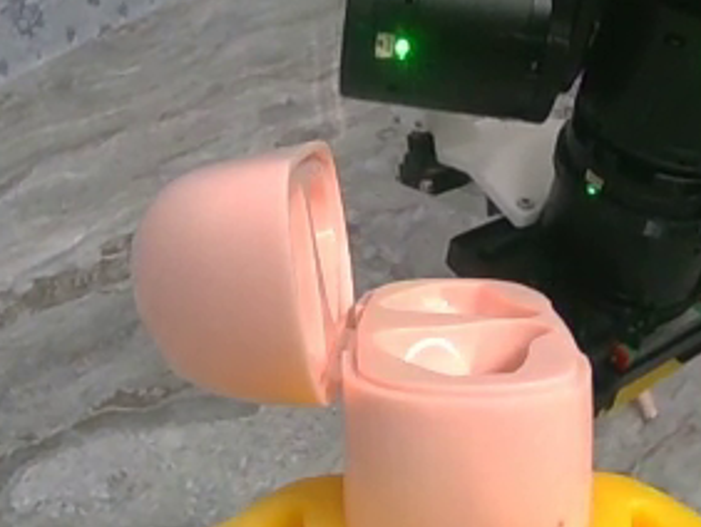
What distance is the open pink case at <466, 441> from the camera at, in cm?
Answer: About 7.0 cm.
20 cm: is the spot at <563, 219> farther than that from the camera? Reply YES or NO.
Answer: YES
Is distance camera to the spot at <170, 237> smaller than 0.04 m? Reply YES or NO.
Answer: NO
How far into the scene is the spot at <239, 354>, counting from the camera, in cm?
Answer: I'd say 8.1 cm.
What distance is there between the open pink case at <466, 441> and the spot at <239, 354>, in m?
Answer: Around 0.021 m, point to point.
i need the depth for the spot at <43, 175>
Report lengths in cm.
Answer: Close to 58.5 cm.
